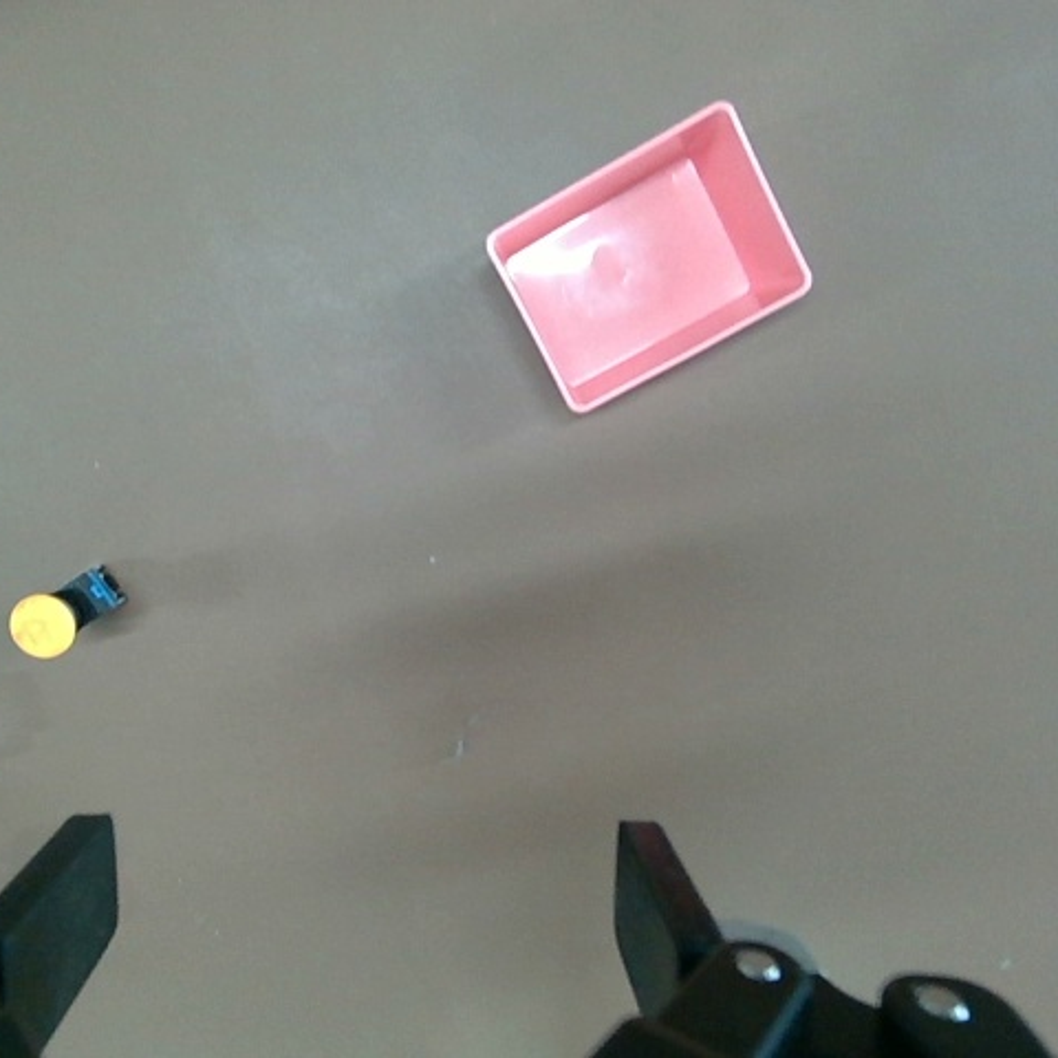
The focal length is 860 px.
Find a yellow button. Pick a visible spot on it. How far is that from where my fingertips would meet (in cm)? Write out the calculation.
Where the fingertips would meet: at (374, 843), depth: about 16.4 cm
Yellow button: at (40, 622), depth: about 47.4 cm
Ahead = object depth - fingertip depth = 47.4 - 16.4 = 31.0 cm
Right of the fingertips: about -20.7 cm
Down from the fingertips: about -0.9 cm
Distance = sqrt(ahead^2 + right^2 + down^2) = sqrt(31.0^2 + (-20.7)^2 + (-0.9)^2) = 37.3 cm
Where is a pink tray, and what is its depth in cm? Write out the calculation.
Position in the image: (668, 252)
Opposite edges: (530, 325), (769, 193)
Size in pixels = sqrt((769 - 530)^2 + (325 - 193)^2) = 273 px
True size: about 15.0 cm
Depth = focal length * true size / size in pixels = 860 * 15.0 / 273 = 47.3 cm
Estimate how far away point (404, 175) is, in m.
0.517
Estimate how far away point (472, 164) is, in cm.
51.4
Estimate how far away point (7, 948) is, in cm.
11.3
